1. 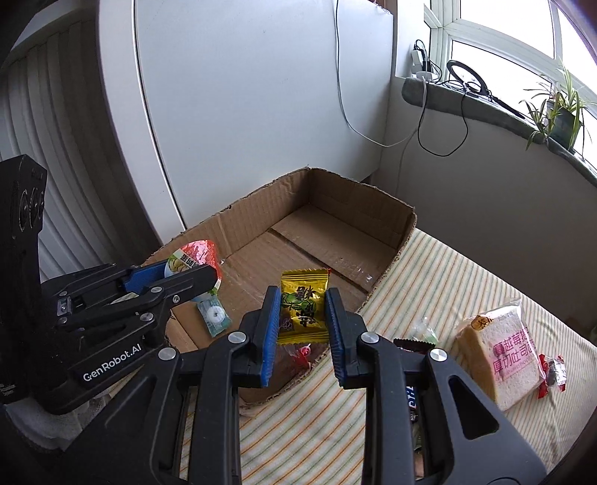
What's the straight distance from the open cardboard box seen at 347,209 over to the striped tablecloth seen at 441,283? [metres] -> Approx. 0.154 m
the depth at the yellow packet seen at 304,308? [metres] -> Approx. 0.114 m
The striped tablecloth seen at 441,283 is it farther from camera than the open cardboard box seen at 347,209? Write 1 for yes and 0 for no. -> 0
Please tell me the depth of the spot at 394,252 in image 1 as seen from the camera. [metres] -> Approx. 0.264 m
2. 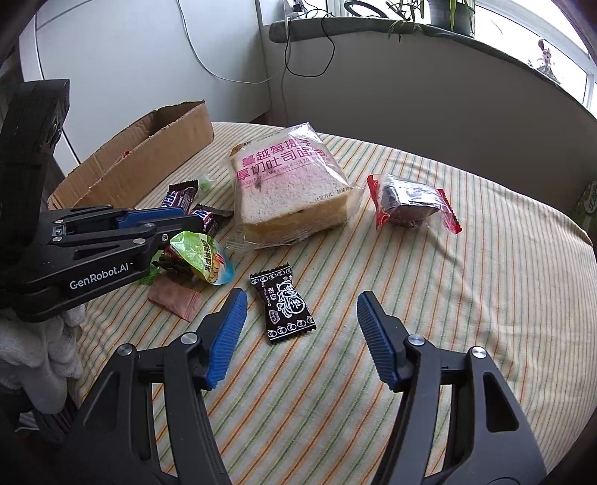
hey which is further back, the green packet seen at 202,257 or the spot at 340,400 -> The green packet seen at 202,257
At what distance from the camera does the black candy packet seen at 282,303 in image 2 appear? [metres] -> Approx. 0.132 m
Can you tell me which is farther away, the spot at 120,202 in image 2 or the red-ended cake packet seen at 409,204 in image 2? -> The spot at 120,202 in image 2
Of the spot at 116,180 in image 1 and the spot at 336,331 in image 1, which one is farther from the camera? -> The spot at 116,180 in image 1
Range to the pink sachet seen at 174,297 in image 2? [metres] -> Approx. 0.141 m
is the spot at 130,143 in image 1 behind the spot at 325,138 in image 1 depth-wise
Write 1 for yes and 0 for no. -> 0
